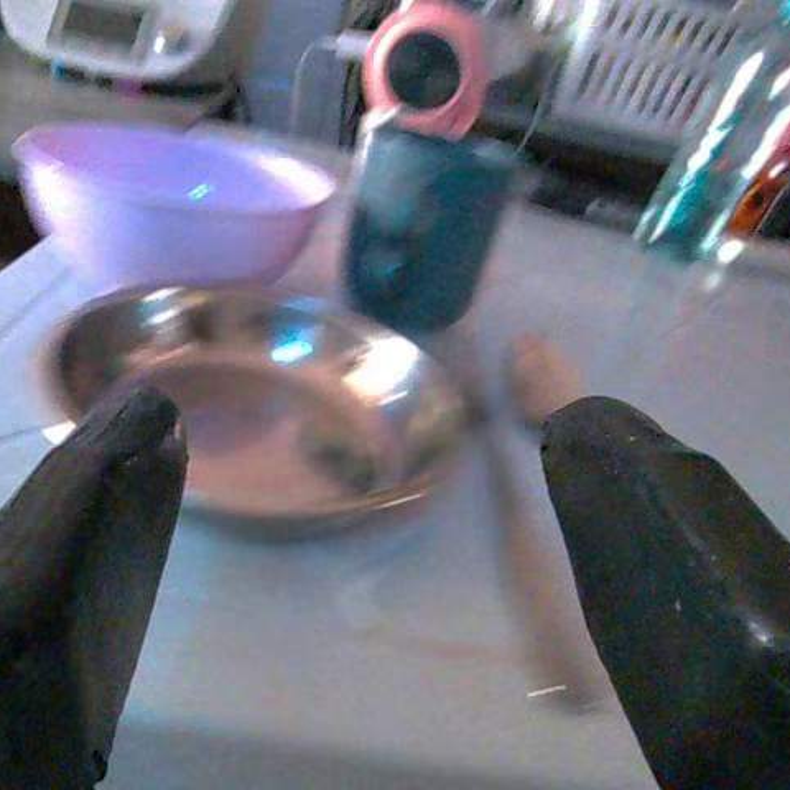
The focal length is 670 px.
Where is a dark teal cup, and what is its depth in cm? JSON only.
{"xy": [422, 221], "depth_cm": 30.1}
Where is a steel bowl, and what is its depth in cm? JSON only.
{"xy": [265, 405], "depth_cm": 24.9}
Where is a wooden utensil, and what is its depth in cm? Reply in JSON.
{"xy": [543, 379], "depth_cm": 31.9}
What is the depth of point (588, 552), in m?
0.084
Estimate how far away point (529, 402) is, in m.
0.299
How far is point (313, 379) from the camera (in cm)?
26.1
